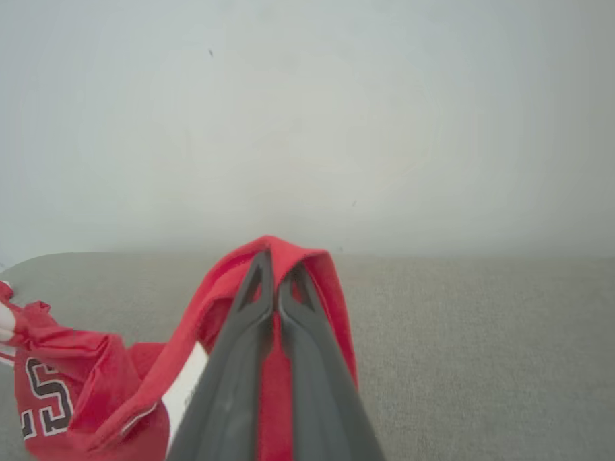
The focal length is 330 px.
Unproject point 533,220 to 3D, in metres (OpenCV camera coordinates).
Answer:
(0.292, -0.013, 0.439)

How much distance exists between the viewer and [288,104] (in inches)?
17.58

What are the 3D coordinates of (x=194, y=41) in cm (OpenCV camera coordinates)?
(-14.7, -24.5, 43.5)

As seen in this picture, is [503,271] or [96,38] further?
[96,38]

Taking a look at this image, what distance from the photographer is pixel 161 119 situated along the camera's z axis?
1.644 feet

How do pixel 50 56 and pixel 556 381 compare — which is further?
pixel 50 56

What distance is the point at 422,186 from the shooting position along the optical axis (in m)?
0.456

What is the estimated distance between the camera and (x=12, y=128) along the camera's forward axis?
22.81 inches

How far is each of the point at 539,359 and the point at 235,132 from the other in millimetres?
435

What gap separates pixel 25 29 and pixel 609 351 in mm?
787

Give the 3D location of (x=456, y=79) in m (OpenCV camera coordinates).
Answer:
(0.165, -0.168, 0.385)

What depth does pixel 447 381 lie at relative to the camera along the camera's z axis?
219 millimetres

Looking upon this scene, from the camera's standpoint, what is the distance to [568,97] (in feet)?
1.203

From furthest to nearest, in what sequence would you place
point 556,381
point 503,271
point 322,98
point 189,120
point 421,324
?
point 189,120, point 322,98, point 503,271, point 421,324, point 556,381

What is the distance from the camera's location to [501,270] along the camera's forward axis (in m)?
0.317

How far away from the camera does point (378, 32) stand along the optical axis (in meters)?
0.382

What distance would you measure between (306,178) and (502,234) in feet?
0.918

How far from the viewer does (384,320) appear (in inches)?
10.75

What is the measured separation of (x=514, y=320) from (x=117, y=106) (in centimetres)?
58.3

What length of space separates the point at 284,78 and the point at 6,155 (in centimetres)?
59.0

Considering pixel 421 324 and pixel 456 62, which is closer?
pixel 421 324

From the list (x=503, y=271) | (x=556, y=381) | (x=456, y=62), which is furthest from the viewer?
(x=456, y=62)

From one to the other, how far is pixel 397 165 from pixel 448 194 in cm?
7.8
